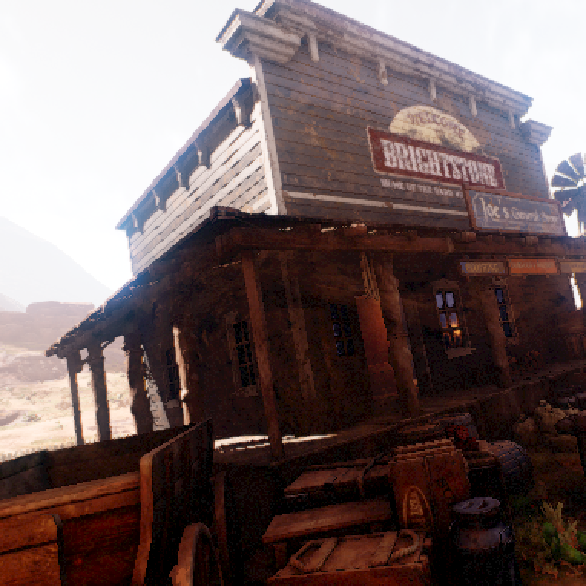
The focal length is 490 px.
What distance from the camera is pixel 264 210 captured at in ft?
29.5

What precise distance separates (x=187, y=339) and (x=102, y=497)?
16.9 ft

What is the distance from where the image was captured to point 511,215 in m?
9.09

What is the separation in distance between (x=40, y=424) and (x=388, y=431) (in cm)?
2717

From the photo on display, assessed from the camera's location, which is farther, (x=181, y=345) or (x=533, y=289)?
(x=533, y=289)

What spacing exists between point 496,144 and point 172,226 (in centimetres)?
893

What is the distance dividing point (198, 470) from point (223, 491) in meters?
0.42

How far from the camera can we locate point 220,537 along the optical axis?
4137mm

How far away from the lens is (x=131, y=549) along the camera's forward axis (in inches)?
107

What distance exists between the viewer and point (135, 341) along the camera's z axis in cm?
982

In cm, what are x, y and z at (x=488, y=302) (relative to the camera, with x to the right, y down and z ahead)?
(354, 17, 838)

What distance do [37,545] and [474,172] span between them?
40.7 ft

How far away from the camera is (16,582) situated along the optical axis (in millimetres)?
2041

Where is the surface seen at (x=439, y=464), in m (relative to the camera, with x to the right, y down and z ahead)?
(1.17, 1.35, 3.72)

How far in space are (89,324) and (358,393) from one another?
5833 mm

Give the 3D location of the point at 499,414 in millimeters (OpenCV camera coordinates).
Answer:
(3467, 2033, 7723)

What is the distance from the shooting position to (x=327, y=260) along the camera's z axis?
352 inches

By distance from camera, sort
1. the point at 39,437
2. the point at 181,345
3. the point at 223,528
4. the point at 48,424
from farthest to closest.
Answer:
the point at 48,424, the point at 39,437, the point at 181,345, the point at 223,528

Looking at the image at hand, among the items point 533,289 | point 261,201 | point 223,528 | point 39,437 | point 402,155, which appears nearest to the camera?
point 223,528

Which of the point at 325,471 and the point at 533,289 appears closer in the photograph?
the point at 325,471

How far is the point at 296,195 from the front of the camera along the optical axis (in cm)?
890

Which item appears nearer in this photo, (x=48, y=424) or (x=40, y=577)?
(x=40, y=577)

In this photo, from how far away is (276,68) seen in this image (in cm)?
936
